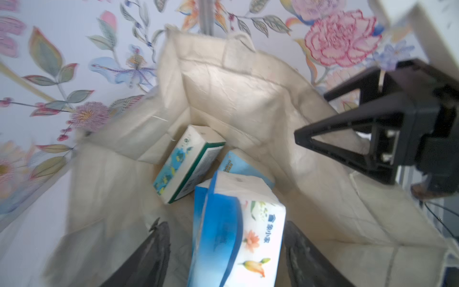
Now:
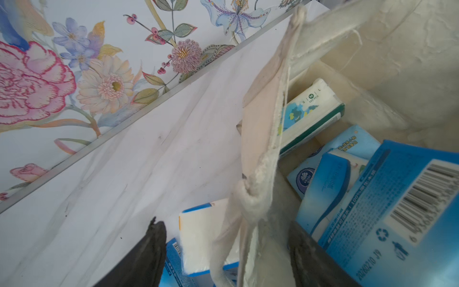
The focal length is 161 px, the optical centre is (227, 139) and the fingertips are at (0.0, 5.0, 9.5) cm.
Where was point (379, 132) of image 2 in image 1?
[250, 149]
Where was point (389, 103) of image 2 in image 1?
[243, 130]
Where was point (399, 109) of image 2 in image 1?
[250, 133]
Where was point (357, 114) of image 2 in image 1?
[235, 139]
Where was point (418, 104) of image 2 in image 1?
[253, 130]
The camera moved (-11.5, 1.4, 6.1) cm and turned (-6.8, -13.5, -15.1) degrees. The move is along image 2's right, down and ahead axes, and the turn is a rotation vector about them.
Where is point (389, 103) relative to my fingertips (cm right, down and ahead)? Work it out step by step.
Same point in image 1: (243, 130)
Lens distortion: small
Corrected for the turn = (243, 130) rotated by (6.8, 13.5, 15.1) degrees = (288, 120)
Disparity in x = 288 - 389 = -101 px
Pixels from centre = 288 - 227 = 61 px
Depth = (focal length * move right - pixels from centre * move ahead) / disparity = (161 * (-11.5) - 61 * 6.1) / (-101) = (-1851.5 - 372.1) / (-101) = -2223.6 / (-101) = 22.0 cm
Right of the camera ~ 22.3 cm
Down from the camera ~ -4.7 cm
Offset = (right, down, depth) - fingertips = (22.3, -4.7, 22.0) - (0.0, 5.0, 9.5) = (22.3, -9.7, 12.5) cm
Between the fingers? no
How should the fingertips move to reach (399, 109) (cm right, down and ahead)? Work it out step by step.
Same point in image 1: (250, 133)
Lens distortion: small
Corrected for the turn = (250, 133) rotated by (6.8, 13.5, 15.1) degrees = (294, 125)
Disparity in x = 294 - 399 = -105 px
Pixels from centre = 294 - 227 = 67 px
Depth = (focal length * move right - pixels from centre * move ahead) / disparity = (161 * (-11.5) - 67 * 6.1) / (-105) = (-1851.5 - 408.7) / (-105) = -2260.2 / (-105) = 21.5 cm
Right of the camera ~ 23.0 cm
Down from the camera ~ -3.8 cm
Offset = (right, down, depth) - fingertips = (23.0, -3.8, 21.5) - (0.0, 5.0, 9.5) = (23.0, -8.8, 12.0) cm
Between the fingers? no
